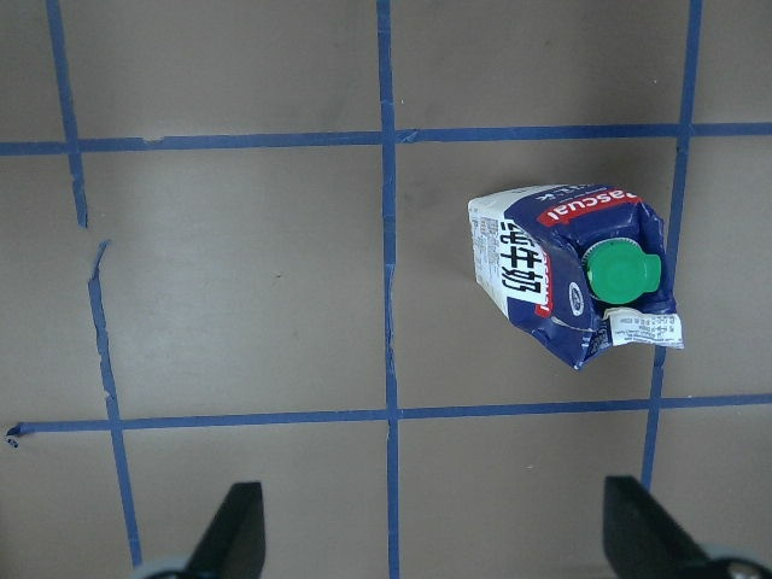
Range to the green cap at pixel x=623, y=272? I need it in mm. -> 277mm
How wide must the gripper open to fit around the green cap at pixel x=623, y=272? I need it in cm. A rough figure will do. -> 4cm
